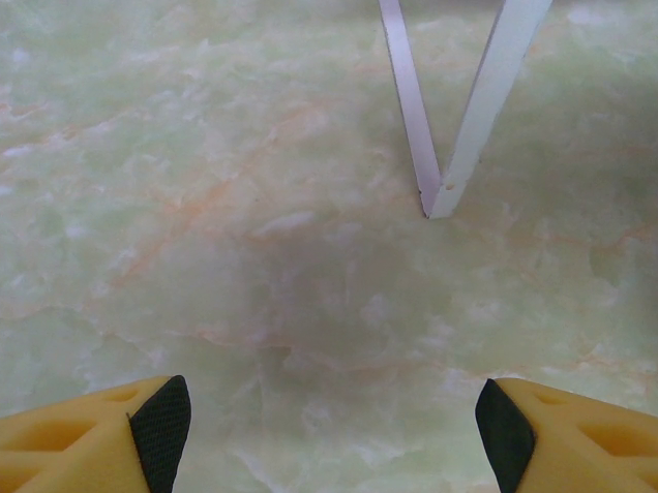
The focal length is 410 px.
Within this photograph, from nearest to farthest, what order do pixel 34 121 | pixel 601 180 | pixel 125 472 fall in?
pixel 125 472, pixel 601 180, pixel 34 121

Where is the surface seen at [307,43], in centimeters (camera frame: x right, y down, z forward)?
(-1.3, -12.2, 24.3)

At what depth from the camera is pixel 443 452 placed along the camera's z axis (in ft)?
0.547

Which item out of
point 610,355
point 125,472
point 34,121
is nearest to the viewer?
point 125,472

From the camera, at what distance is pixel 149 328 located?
0.190m

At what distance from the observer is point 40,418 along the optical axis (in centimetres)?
7.0

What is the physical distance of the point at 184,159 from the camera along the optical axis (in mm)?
220

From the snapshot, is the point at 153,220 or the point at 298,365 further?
the point at 153,220

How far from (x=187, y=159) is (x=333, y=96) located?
0.088 meters

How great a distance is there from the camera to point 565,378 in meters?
0.174

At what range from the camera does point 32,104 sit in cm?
23.7

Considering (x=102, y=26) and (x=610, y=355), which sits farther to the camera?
(x=102, y=26)

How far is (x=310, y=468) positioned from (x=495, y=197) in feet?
0.499

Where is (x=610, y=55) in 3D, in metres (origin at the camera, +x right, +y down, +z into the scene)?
(0.161, -0.109, 0.229)

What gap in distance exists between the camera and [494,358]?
178mm

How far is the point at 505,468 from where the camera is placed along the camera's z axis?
0.267ft

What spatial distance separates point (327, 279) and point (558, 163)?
5.26 inches

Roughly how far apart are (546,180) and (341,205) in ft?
0.345

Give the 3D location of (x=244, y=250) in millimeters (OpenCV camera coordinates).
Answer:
(-42, 2, 200)

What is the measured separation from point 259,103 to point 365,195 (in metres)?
0.083

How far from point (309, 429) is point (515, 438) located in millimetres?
113

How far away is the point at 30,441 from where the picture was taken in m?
0.065

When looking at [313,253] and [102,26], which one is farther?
[102,26]
